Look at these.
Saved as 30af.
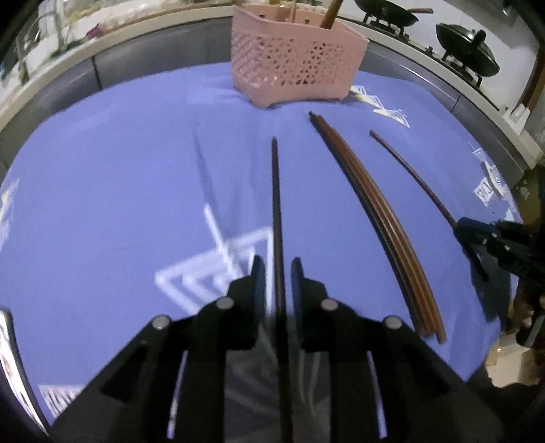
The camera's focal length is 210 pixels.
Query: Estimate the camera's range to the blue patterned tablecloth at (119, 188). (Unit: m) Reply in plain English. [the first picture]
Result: Roughly 0.137m from the viewpoint.
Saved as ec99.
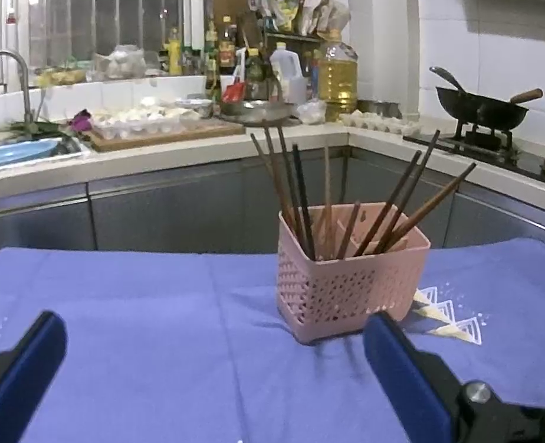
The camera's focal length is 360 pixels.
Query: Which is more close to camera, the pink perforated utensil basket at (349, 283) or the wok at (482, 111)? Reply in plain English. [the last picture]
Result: The pink perforated utensil basket is nearer.
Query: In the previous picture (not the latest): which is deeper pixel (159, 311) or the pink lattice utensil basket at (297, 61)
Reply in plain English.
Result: I think the pink lattice utensil basket at (297, 61).
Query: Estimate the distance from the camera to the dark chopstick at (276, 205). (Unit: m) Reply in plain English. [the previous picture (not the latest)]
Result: About 0.151m from the camera.
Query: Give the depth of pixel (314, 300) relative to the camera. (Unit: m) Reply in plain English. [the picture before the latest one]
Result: That's 0.086m.
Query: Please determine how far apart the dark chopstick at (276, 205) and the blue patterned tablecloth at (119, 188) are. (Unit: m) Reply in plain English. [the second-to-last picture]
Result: 0.131m
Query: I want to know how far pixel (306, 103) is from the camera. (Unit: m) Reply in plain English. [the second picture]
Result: Close to 1.210m.
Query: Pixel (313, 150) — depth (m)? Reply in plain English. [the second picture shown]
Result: 1.006m, roughly.
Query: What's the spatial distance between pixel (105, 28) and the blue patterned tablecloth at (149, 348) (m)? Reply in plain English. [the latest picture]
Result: Roughly 1.337m in a straight line.
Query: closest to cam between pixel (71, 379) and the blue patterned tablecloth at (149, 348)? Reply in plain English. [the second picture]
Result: Pixel (71, 379) is the nearer one.
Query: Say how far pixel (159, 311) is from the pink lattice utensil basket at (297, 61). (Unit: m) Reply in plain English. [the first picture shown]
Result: Roughly 0.251m in a straight line.
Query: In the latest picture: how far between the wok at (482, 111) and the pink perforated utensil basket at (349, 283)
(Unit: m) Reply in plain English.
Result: Best guess: 0.780m.
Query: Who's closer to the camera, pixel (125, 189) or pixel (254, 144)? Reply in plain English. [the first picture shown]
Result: It looks like pixel (125, 189) is nearer.
